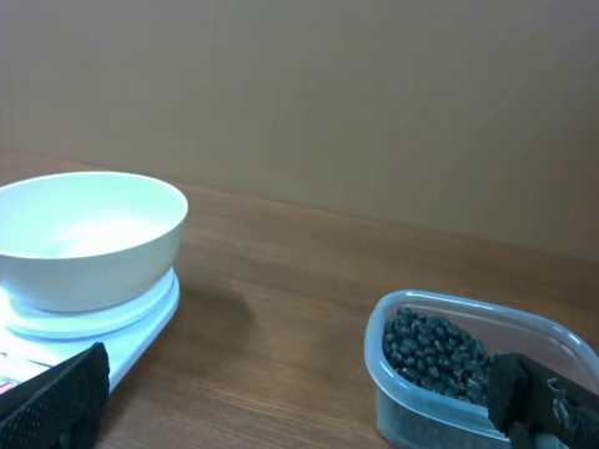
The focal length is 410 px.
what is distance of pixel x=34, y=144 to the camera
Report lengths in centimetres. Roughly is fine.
approximately 73 centimetres
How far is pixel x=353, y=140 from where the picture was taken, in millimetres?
approximately 588 millimetres
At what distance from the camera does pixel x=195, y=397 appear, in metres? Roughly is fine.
approximately 0.30 metres
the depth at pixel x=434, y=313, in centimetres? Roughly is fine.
approximately 32 centimetres
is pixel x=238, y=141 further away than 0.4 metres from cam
yes
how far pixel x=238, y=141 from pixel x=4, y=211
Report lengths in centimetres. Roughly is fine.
approximately 35 centimetres
